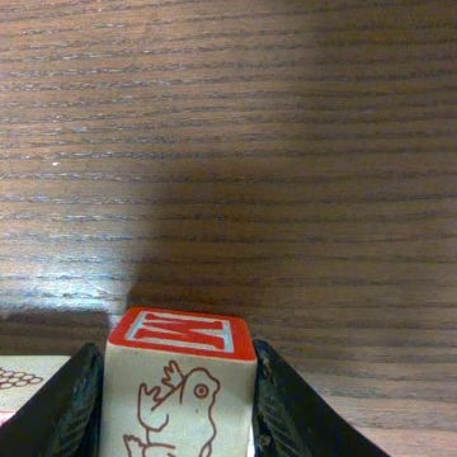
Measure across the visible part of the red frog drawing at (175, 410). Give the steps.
Actual size ~ 1.4 cm
Opposite edges: (137, 407), (210, 413)
Size in pixels = sqrt((210 - 137)**2 + (413 - 407)**2) = 73 px
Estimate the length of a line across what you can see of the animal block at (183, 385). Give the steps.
Actual size ~ 2.9 cm
Opposite edges: (104, 381), (253, 390)
Size in pixels = sqrt((253 - 104)**2 + (390 - 381)**2) = 149 px
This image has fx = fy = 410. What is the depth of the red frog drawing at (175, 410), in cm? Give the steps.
Distance = focal length * actual size / size in pixels = 410 * 1.4 / 73 = 7.9 cm
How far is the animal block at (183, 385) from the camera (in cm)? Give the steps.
Distance = focal length * actual size / size in pixels = 410 * 2.9 / 149 = 8.0 cm
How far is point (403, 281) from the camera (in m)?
0.103
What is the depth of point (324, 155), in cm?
10.3
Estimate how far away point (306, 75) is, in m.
0.103
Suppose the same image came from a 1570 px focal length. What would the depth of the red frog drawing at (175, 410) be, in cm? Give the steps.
Distance = focal length * actual size / size in pixels = 1570 * 1.4 / 73 = 30.1 cm
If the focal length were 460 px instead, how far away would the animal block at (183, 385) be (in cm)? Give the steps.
Distance = focal length * actual size / size in pixels = 460 * 2.9 / 149 = 9.0 cm
